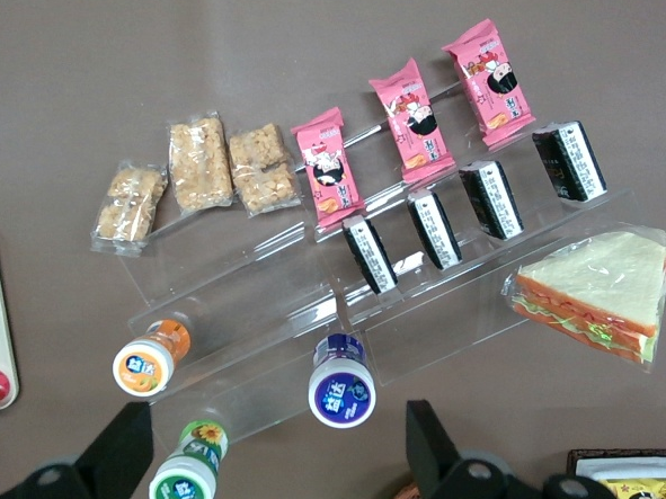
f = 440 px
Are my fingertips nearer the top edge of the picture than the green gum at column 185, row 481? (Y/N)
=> Y.
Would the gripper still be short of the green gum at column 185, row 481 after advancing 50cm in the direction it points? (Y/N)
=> N.
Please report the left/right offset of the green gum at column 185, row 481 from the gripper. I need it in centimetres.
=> 9.9 left
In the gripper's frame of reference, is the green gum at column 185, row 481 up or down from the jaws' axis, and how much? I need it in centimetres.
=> 16.7 down
